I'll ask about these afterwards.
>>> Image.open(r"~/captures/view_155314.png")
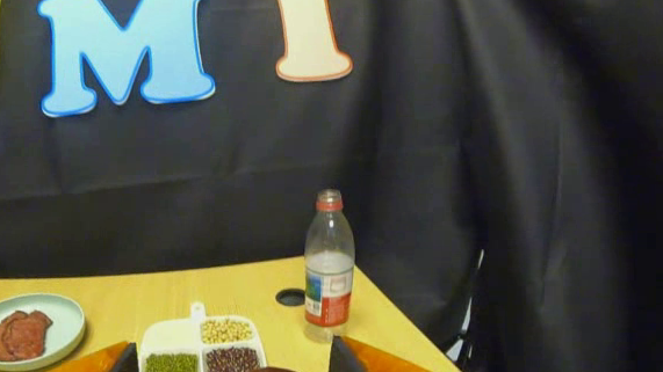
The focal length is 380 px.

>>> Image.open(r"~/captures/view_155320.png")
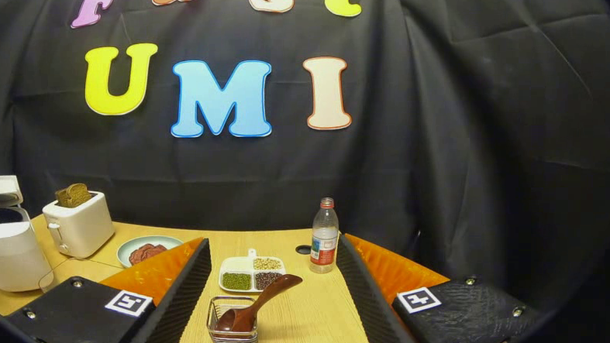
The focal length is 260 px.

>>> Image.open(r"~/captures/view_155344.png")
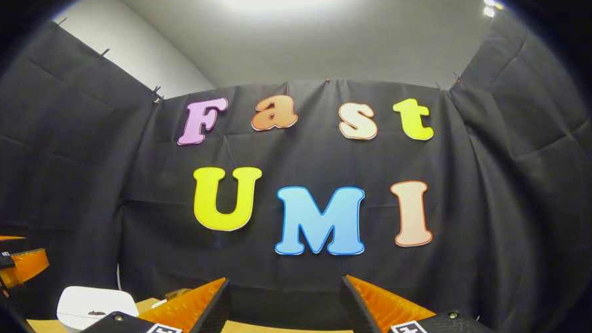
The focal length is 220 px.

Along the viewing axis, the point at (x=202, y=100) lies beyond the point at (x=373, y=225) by 0.384 metres.
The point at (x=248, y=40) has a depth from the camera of 1.854 metres.
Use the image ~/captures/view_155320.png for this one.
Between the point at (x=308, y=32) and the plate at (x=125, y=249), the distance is 1.049 metres.
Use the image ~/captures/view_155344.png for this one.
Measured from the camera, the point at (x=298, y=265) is 0.739 metres away.
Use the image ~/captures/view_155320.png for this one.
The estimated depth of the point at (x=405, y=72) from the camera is 0.818 metres.
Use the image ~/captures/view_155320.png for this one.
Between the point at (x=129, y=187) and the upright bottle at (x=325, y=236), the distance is 0.731 metres.
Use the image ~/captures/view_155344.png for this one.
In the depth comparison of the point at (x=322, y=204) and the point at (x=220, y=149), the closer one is the point at (x=322, y=204).
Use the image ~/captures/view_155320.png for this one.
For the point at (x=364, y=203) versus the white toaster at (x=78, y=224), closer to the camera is the white toaster at (x=78, y=224).
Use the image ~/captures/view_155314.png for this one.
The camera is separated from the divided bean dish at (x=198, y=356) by 0.386 metres.
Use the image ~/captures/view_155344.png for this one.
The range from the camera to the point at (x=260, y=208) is 0.856 metres.
